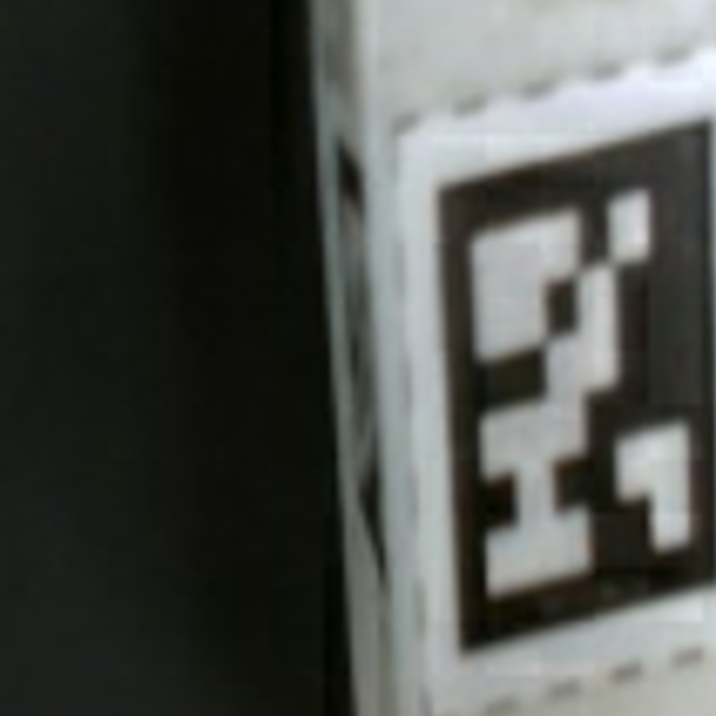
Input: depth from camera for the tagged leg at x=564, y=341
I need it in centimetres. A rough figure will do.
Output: 8 cm
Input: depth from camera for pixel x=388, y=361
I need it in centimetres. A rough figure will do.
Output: 8 cm
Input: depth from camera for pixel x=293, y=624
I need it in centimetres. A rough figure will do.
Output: 11 cm
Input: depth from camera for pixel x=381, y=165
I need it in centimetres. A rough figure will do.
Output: 8 cm
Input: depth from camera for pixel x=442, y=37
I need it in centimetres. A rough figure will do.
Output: 7 cm
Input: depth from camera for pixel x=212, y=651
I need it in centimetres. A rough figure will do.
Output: 11 cm
